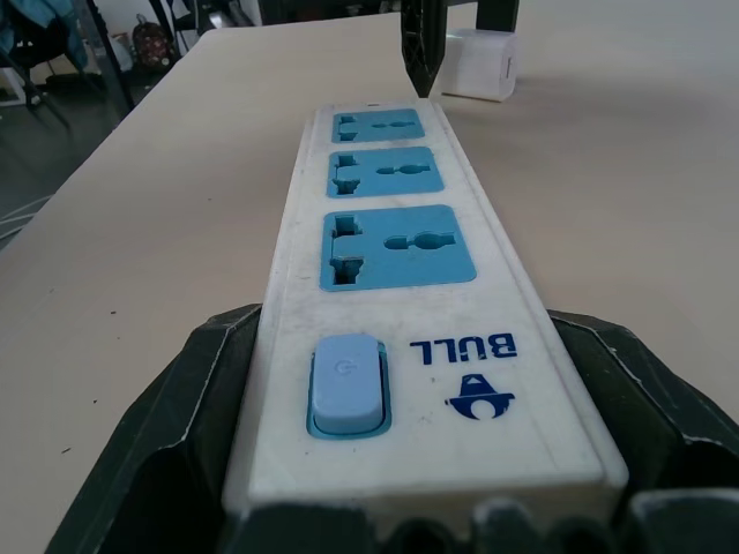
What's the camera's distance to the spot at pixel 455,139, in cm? About 15.6 cm.
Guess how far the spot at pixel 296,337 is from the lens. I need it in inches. The spot at pixel 296,337 sits about 3.2 in away.
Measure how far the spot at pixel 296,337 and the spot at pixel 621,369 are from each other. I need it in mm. About 52 mm.
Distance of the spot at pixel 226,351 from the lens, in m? 0.072 m, roughly.
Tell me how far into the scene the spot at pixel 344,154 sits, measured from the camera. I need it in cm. About 14.8 cm.
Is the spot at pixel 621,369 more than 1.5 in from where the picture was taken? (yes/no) yes
